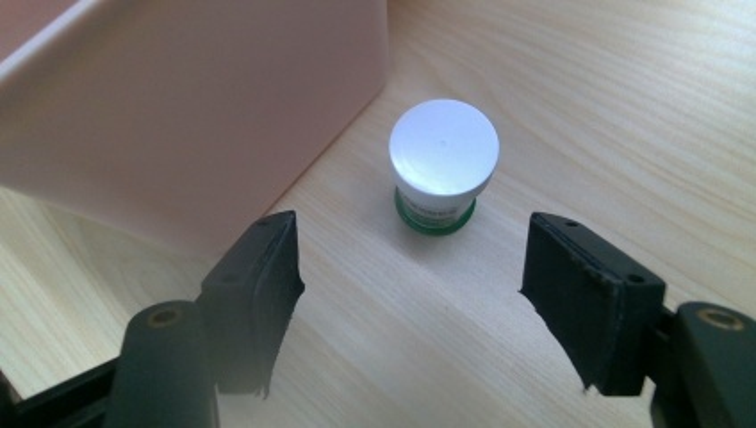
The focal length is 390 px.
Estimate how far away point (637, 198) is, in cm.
18.5
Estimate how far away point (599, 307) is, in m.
0.07
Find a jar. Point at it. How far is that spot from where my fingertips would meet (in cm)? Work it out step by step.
Where the fingertips would meet: pixel (408, 236), depth ≈ 11.2 cm
Jar: pixel (444, 164), depth ≈ 13.8 cm
Ahead = object depth − fingertip depth = 13.8 − 11.2 = 2.6 cm
Right of the fingertips ≈ 1.5 cm
Down from the fingertips ≈ -2.4 cm
Straight-line distance = √(ahead² + right² + down²) = √(2.6² + 1.5² + (-2.4)²) = 3.8 cm
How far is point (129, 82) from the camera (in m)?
0.10
